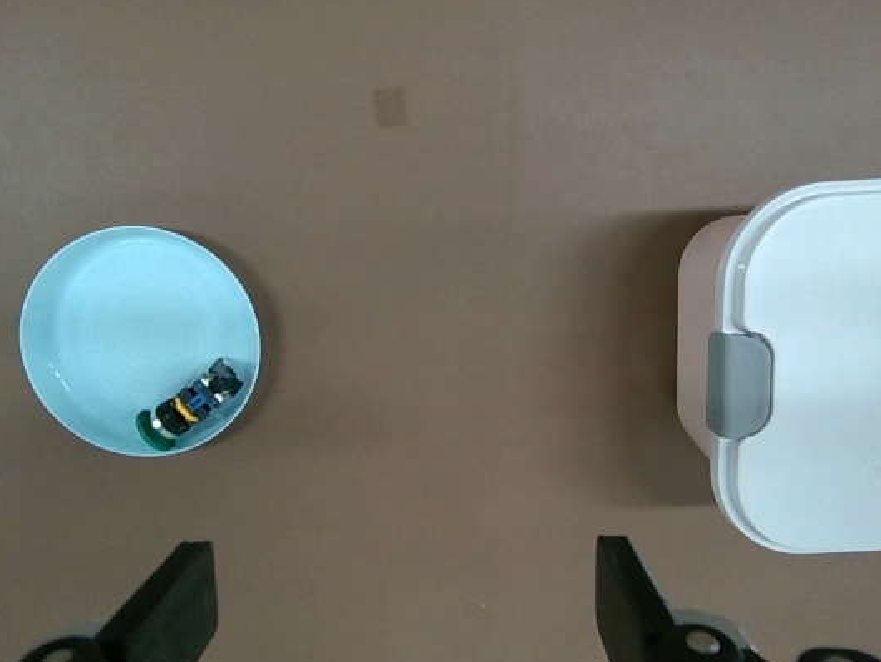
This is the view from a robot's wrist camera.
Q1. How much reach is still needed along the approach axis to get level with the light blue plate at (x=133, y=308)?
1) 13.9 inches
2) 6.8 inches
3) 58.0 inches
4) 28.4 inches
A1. 1

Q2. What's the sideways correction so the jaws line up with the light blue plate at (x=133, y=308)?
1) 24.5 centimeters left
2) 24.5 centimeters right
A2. 1

